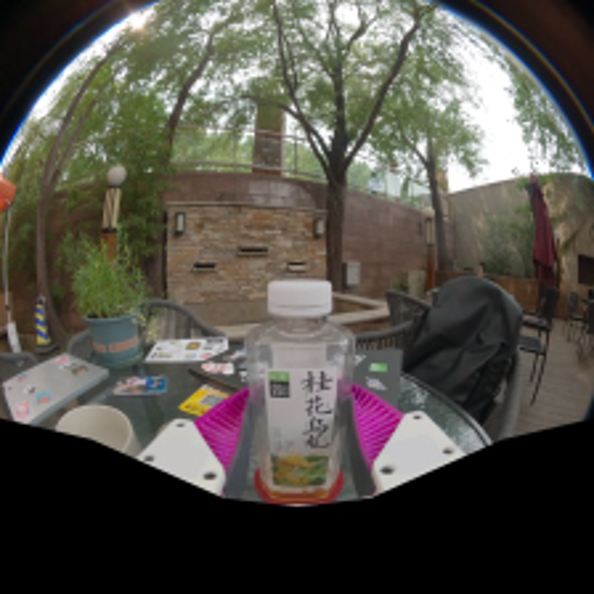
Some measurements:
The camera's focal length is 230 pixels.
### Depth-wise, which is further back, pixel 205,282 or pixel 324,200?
pixel 324,200

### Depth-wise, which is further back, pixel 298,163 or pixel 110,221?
pixel 298,163

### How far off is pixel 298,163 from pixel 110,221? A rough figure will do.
302 centimetres

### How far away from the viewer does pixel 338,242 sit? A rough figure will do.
377 centimetres

